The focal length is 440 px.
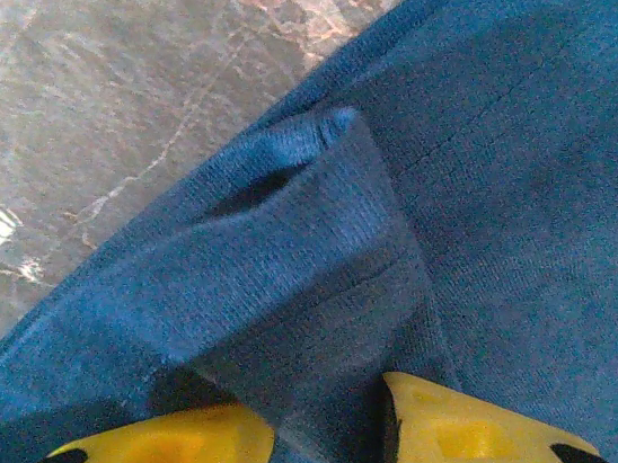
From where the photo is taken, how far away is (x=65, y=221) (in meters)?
0.071

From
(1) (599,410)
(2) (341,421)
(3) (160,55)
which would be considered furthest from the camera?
(1) (599,410)

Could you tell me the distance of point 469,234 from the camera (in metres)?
0.094

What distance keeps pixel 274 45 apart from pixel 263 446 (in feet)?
0.233

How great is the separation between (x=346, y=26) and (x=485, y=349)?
79 millimetres

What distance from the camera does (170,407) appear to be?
8.0cm

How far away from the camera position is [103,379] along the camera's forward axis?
79 mm

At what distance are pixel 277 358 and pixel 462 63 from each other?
65 millimetres

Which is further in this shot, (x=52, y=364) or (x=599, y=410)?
(x=599, y=410)

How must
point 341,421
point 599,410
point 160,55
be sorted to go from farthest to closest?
1. point 599,410
2. point 341,421
3. point 160,55

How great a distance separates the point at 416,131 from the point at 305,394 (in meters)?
0.056

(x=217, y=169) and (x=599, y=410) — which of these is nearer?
(x=217, y=169)

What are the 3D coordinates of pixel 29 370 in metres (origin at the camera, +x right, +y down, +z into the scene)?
(-0.049, 0.024, 0.077)

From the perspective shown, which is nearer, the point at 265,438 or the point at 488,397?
the point at 265,438

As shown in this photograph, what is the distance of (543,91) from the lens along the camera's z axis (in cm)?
8.8

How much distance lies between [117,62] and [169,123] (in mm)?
11

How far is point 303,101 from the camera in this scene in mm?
75

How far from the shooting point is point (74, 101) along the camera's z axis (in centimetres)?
6.6

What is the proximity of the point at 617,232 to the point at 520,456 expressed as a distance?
2.73 inches

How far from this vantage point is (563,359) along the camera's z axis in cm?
11.2

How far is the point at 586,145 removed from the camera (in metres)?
0.095

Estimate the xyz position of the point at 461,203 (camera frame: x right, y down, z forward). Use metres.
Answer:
(0.032, -0.006, 0.092)

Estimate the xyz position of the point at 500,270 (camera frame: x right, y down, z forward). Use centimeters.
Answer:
(4.3, 0.9, 9.9)
